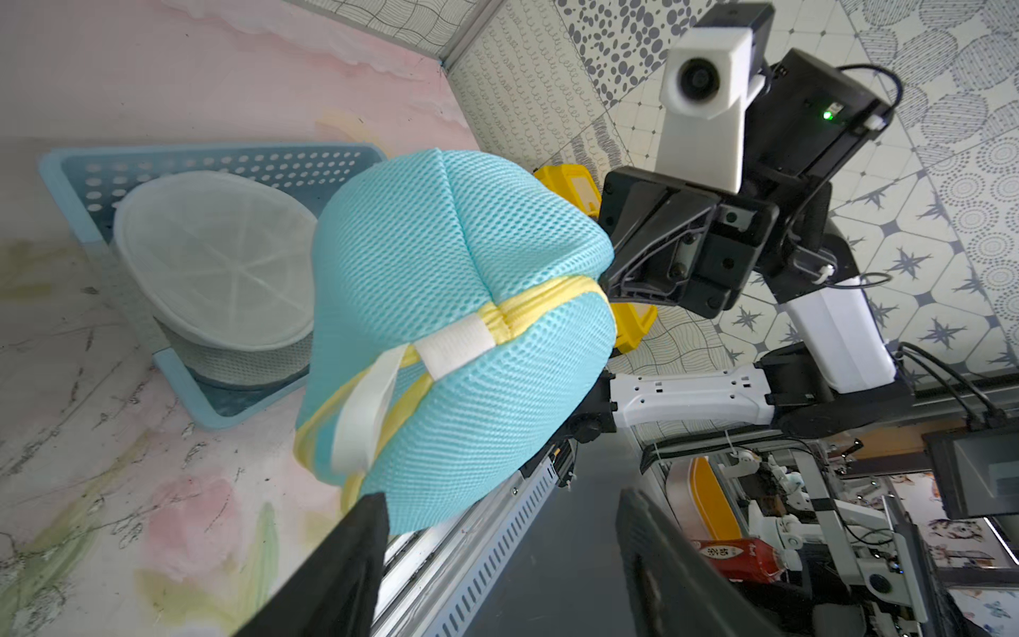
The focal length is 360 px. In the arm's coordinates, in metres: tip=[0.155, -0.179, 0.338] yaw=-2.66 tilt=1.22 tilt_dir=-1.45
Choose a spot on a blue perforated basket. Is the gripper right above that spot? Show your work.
Blue perforated basket: at (90, 178)
Going straight down, the gripper lands at: (227, 555)
Error right in the picture ≈ -0.184 m
Error up in the picture ≈ 0.217 m
Picture right, in the arm's axes = (cos(yaw), sin(yaw)) = (cos(-2.66), sin(-2.66)) = (-0.886, -0.463)
Picture up, in the arm's axes = (-sin(yaw), cos(yaw)) = (0.463, -0.886)
Move = error right × picture right + error up × picture up = -0.184 × (-0.886, -0.463) + 0.217 × (0.463, -0.886) = (0.263, -0.107) m
Target = tip + move = (0.155, -0.179) + (0.263, -0.107) = (0.418, -0.286) m
Length of the move = √(0.263² + (-0.107)²) = 0.284 m
Lined up (within 0.02 m)? 0.284 ≥ 0.02, so no
